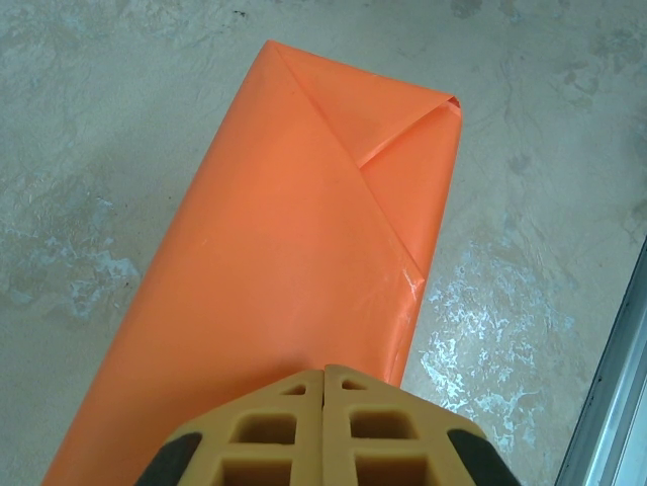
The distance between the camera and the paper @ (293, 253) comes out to 10 cm.
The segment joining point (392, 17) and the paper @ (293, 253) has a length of 32 cm.
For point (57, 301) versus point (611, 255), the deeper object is point (611, 255).
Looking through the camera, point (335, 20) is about 33 cm away.
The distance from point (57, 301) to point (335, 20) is 29 cm.
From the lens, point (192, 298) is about 10 cm away.
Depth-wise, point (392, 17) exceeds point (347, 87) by 22 cm.
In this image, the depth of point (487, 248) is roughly 29 cm.
